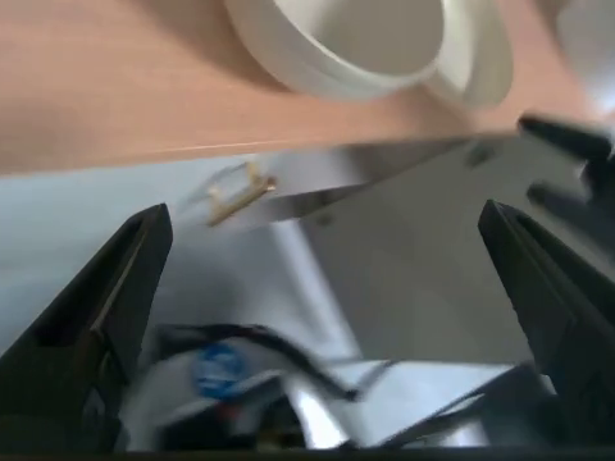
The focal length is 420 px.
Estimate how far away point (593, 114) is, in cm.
54.3
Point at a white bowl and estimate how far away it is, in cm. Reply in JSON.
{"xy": [356, 49], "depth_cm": 27.4}
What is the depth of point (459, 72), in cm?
37.7
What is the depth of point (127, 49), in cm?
20.8
